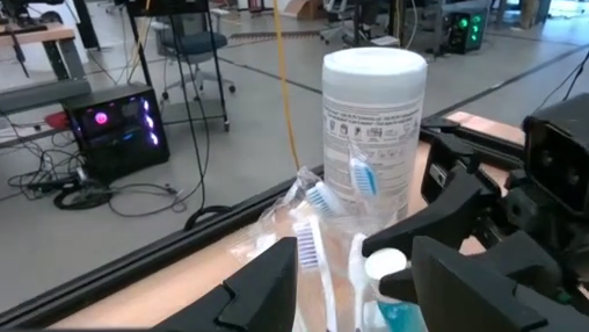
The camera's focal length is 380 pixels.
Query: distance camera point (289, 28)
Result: 19.3 ft
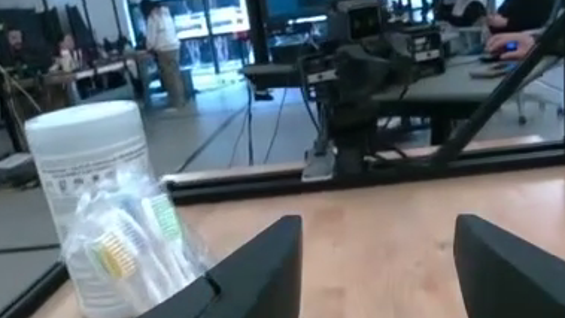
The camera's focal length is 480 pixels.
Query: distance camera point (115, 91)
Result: 17.0 ft
